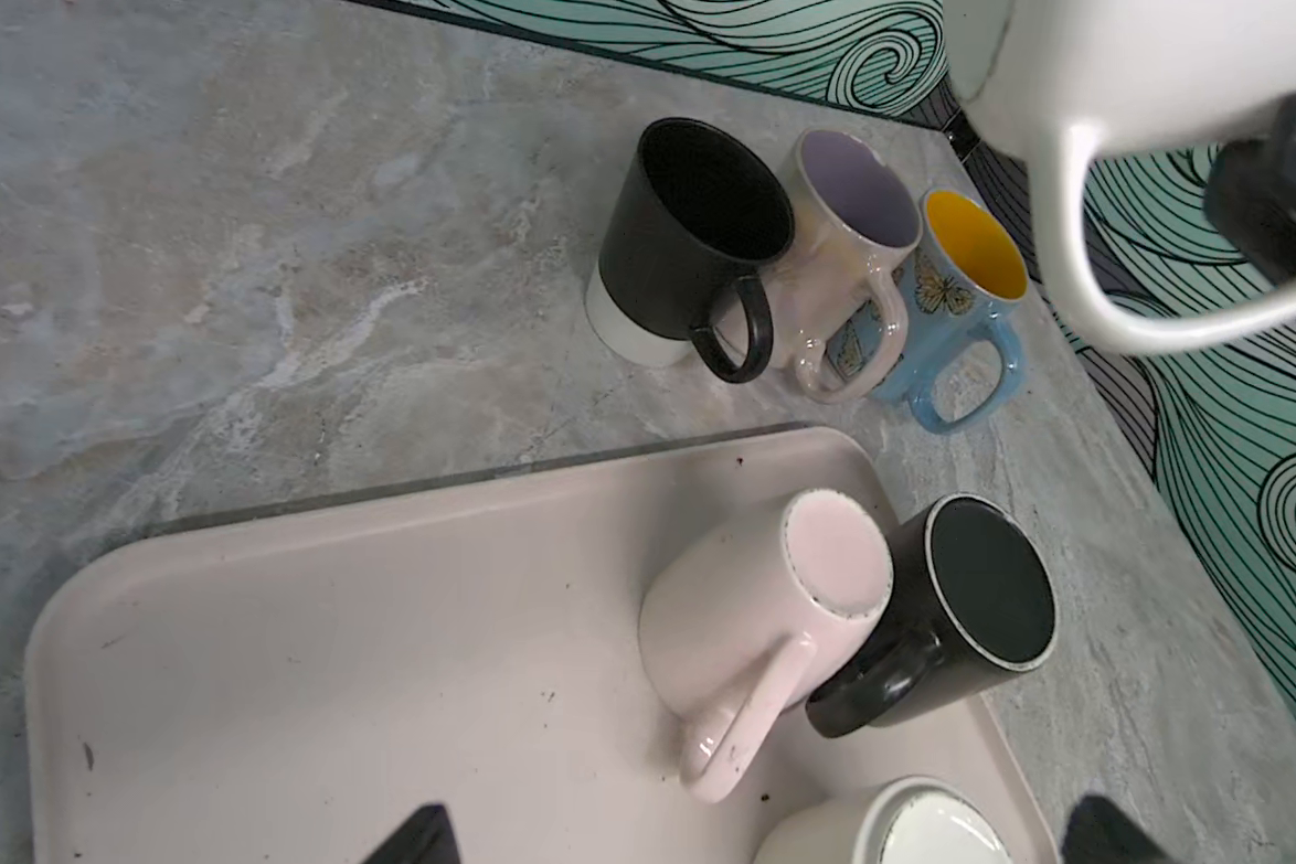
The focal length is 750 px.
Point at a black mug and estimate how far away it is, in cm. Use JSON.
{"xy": [646, 275], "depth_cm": 36.8}
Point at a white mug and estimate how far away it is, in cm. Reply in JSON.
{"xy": [764, 606], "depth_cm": 27.3}
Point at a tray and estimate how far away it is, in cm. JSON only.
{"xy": [300, 675], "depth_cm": 26.6}
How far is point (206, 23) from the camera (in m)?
0.387
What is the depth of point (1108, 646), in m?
0.516
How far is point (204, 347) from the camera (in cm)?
30.8
